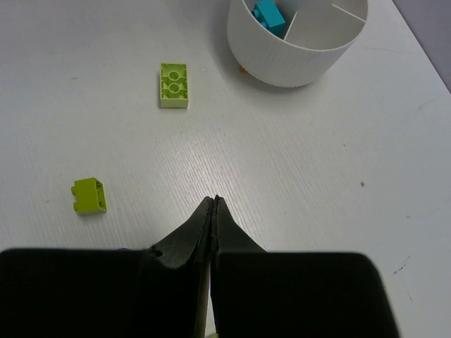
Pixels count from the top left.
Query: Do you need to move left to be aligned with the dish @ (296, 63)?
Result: no
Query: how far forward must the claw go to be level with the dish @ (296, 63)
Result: 19.5cm
